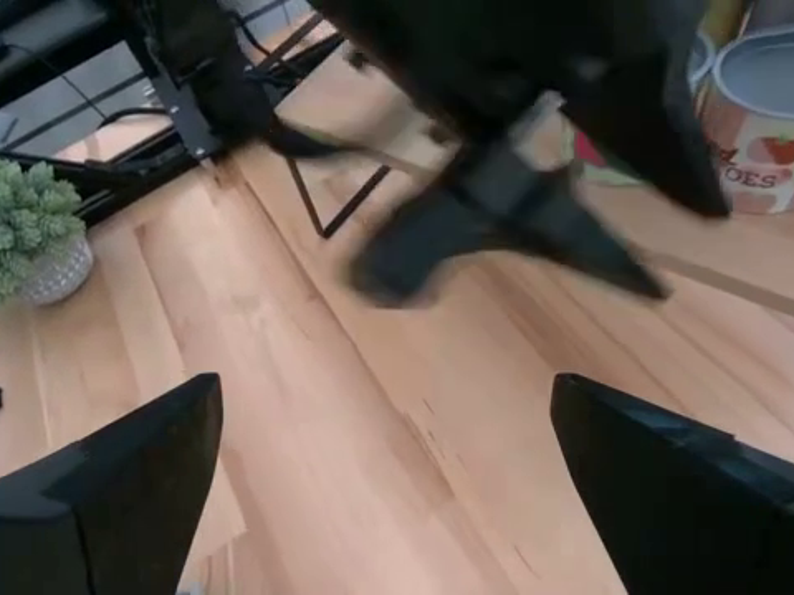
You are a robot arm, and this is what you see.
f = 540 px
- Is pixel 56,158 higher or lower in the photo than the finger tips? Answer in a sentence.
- Pixel 56,158 is higher in the photo.
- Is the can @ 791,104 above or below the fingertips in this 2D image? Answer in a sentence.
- In the 2D image, the can @ 791,104 is above the fingertips.
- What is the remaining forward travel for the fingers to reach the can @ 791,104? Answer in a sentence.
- Ignoring sideways offset, the can @ 791,104 is ahead of the fingertips along the approach axis by 14.1 centimeters.
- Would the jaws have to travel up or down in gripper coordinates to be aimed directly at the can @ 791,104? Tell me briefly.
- Move up.
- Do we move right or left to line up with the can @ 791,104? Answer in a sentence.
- Relative to my fingers, the can @ 791,104 is on my right.
